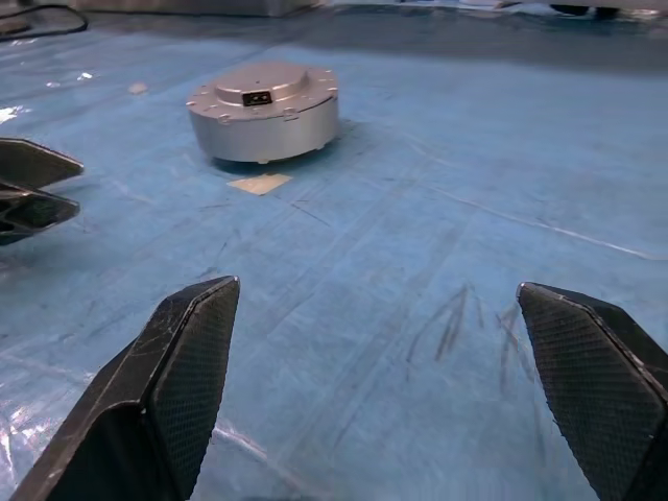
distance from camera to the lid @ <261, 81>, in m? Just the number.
0.237
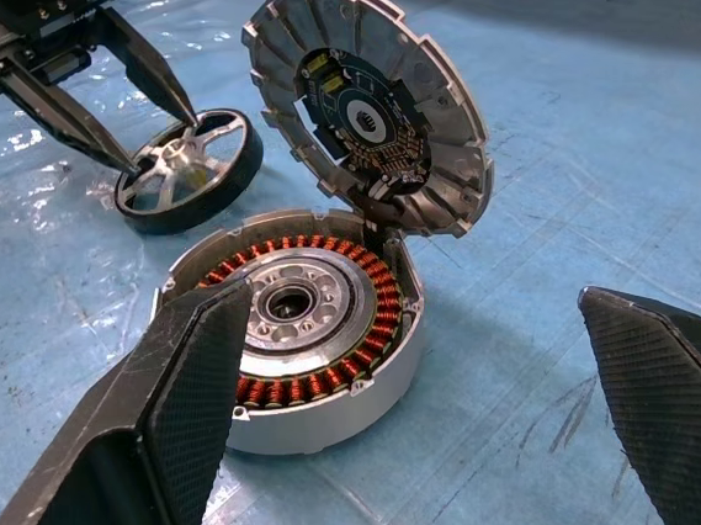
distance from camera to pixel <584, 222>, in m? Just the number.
0.228
